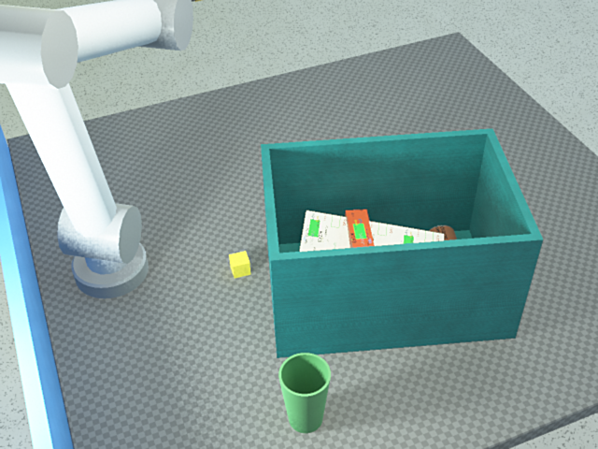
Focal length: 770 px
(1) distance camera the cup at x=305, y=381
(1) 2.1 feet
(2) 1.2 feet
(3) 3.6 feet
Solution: 3
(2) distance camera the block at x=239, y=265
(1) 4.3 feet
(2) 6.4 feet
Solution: 1
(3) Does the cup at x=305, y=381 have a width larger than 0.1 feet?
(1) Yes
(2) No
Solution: 1
